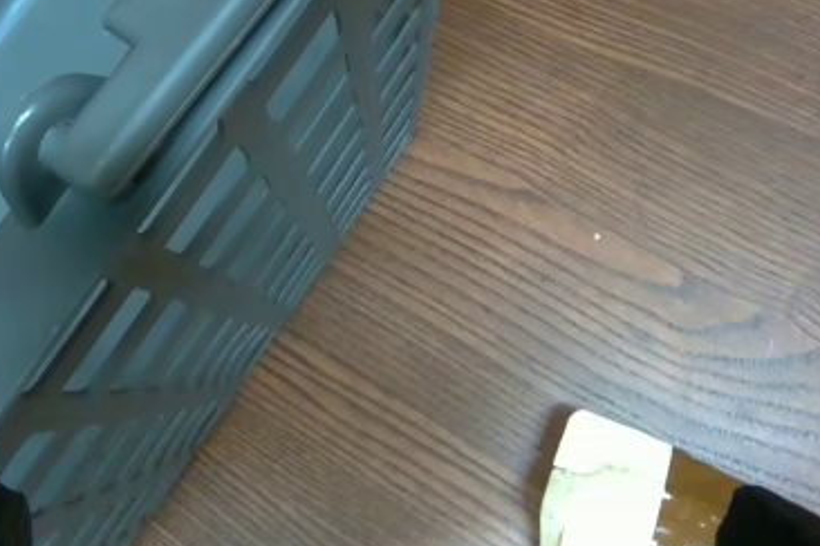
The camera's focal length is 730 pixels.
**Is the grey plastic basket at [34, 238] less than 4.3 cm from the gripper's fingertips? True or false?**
false

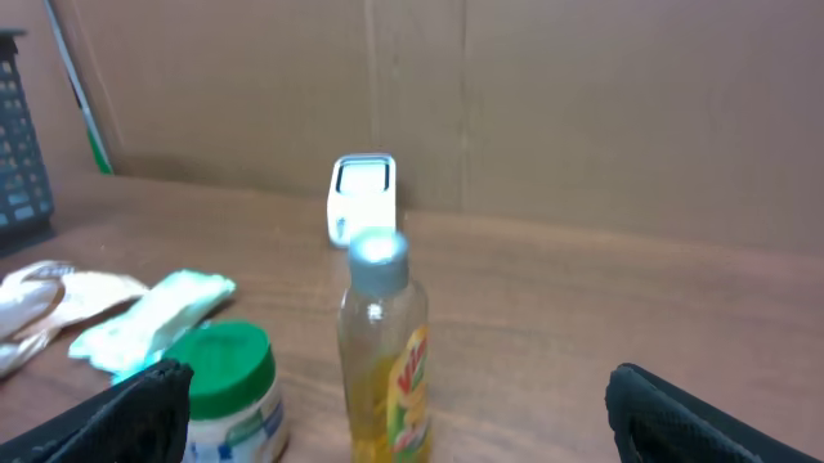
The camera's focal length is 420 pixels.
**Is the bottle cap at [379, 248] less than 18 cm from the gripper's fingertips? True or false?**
true

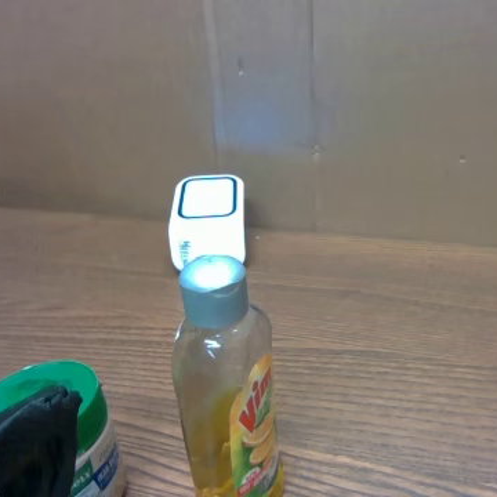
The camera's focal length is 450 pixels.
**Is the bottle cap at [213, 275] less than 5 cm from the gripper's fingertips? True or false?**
false

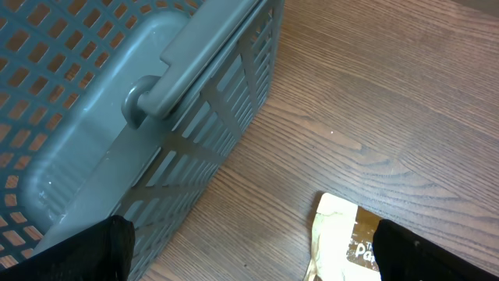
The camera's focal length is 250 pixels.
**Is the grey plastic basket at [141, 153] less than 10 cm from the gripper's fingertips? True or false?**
true

